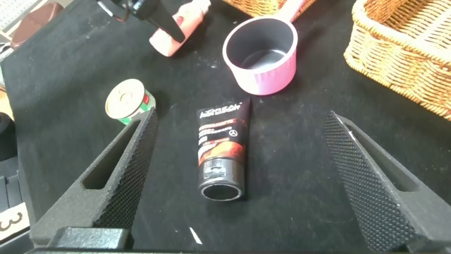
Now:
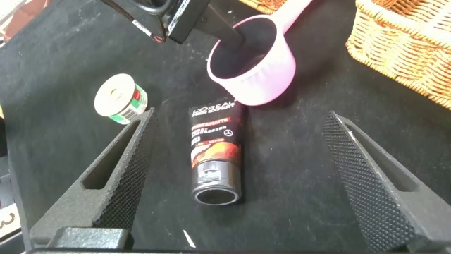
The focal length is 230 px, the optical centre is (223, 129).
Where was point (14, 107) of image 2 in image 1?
[24, 110]
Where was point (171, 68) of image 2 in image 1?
[178, 75]
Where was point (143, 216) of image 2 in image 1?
[150, 215]
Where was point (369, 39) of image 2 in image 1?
[365, 50]
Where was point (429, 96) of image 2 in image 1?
[421, 103]
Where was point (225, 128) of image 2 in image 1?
[230, 128]
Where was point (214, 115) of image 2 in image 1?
[220, 117]
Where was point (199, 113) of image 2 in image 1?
[207, 115]
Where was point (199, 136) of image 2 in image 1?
[206, 136]
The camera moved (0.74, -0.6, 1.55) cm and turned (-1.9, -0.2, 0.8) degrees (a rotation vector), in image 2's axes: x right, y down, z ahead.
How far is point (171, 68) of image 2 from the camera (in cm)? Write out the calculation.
Same point in image 1: (178, 75)
Lens distortion: small
Corrected for the turn = (178, 75) rotated by (1.9, 0.2, -0.8) degrees = (178, 68)
Shift in x = 178 - 171 = 7 px, too small to triangulate
Depth ~ 34.7 cm
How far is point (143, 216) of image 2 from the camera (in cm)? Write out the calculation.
Same point in image 1: (150, 215)
Lens distortion: small
Corrected for the turn = (150, 215) rotated by (1.9, 0.2, -0.8) degrees = (153, 207)
Shift in x = 153 - 143 = 10 px
Pixels from centre = 153 - 223 = -70 px
Depth = (focal length * move right - pixels from centre * move ahead) / shift = (230 * 0.74 - (-70) * 1.55) / 10 = (170.2 - (-108.5)) / 10 = 278.7 / 10 = 27.9 cm
